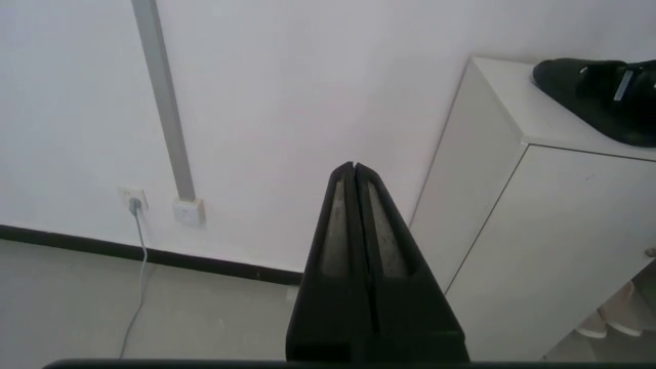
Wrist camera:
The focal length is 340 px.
[request] What depth would a depth sensor at the camera report for the cabinet at pixel (555,236)? Tell me briefly.
[reply] 49.5 cm, roughly.
[request] Camera distance of the spot at pixel (259,317)? Tell me briefly.
[reply] Roughly 107.9 cm.
[request] Compute the depth of the spot at pixel (189,248) in camera coordinates. Tell me briefly.
[reply] It's about 111.8 cm away.
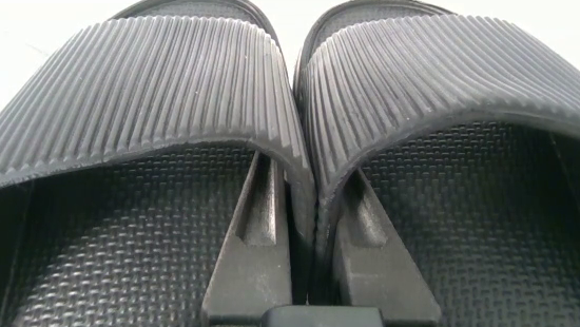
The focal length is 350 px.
[request] What depth would a depth sensor at the camera report for the spot at pixel (98,183)? Tell me briefly.
[reply] 11.9 cm, roughly.
[request] Camera distance of the spot at pixel (141,198)? Tell me briefly.
[reply] Roughly 14.0 cm.
[request] Compute the depth of the spot at pixel (465,179) in camera coordinates. Tell me briefly.
[reply] It's about 14.4 cm away.
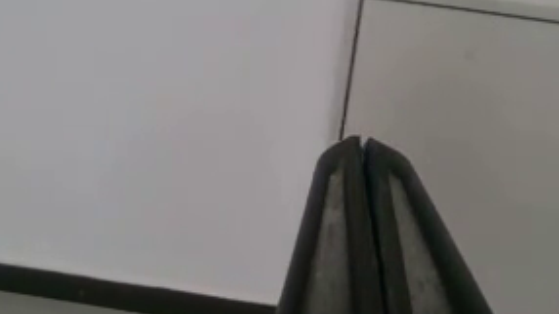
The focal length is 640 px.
[request] What depth would a depth sensor at the camera report for the spot at pixel (75,129)? Tell me briefly.
[reply] 102.2 cm, roughly.
[request] Camera distance of the spot at pixel (382,123)? Tell me briefly.
[reply] Roughly 56.0 cm.
[request] Compute the depth of the spot at pixel (210,303) in camera coordinates. Tell me briefly.
[reply] It's about 120.5 cm away.
